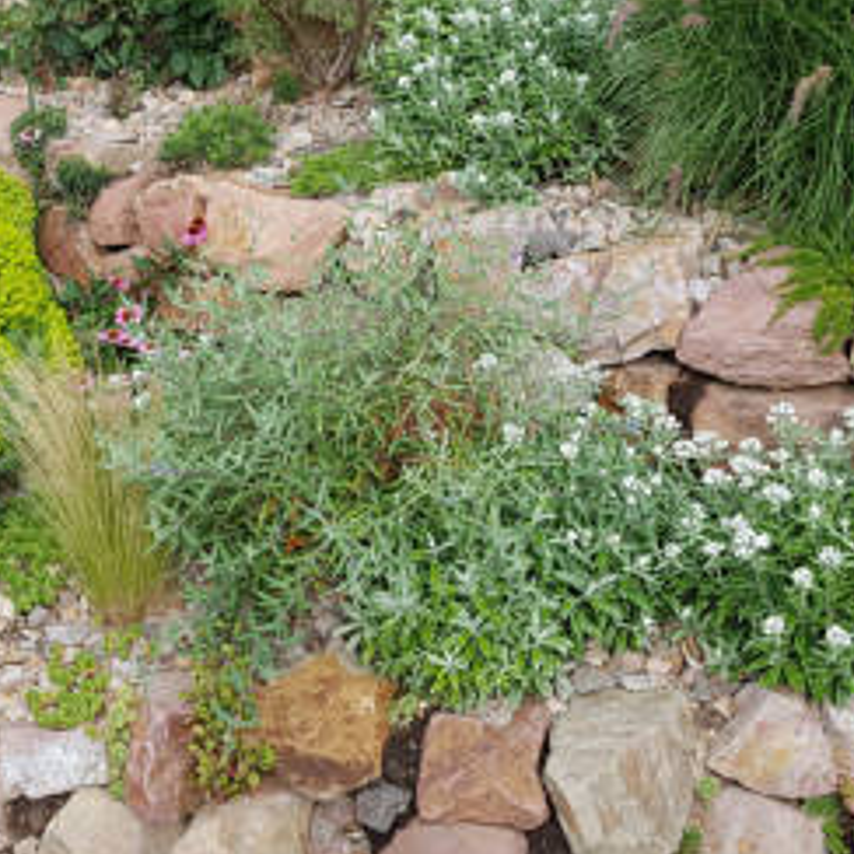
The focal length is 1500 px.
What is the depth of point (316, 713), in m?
3.115
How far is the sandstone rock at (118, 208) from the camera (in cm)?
456.2
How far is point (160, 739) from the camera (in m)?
3.182
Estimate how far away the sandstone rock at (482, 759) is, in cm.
303.9
